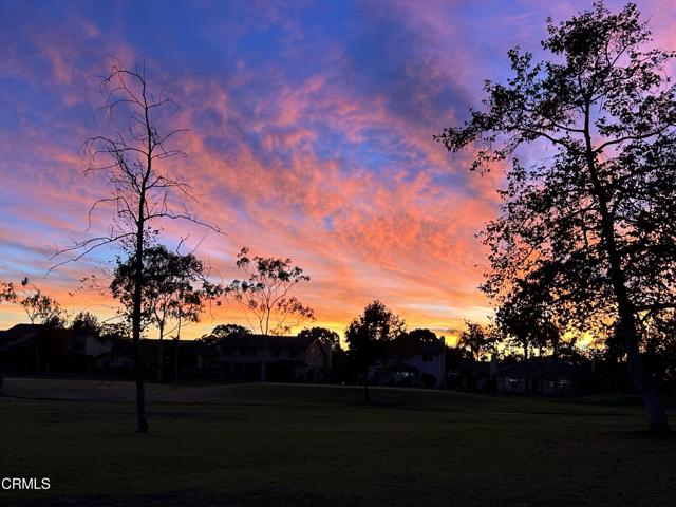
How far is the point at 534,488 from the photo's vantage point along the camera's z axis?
1193 centimetres

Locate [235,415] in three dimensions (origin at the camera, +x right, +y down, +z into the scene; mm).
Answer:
(-6040, 9509, 38406)

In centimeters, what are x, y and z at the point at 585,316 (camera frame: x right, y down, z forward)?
(921, 234, 2436)

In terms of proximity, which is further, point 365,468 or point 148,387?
point 148,387

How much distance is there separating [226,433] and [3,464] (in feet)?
34.9

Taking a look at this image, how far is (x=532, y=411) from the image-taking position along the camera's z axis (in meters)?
56.0

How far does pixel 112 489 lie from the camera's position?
1188cm

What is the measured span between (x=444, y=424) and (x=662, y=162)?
16.6 meters

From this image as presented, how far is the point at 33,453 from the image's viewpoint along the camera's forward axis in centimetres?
1700

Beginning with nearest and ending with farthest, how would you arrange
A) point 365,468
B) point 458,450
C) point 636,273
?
point 365,468 < point 458,450 < point 636,273

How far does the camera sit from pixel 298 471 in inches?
559

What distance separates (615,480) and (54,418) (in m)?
27.2

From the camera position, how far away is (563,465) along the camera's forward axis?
49.4 feet

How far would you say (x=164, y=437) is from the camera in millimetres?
22219

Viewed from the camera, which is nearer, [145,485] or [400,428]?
[145,485]

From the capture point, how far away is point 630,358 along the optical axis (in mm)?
23781

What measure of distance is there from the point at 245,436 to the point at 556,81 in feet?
57.0

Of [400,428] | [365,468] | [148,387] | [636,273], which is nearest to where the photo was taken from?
[365,468]

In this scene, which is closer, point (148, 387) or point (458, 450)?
point (458, 450)

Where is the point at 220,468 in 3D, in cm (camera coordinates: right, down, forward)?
(-266, 485, 1477)

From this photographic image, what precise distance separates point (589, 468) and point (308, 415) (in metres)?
26.8

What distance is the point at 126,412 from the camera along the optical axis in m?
38.7

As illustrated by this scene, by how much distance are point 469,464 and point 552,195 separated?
11.7 metres
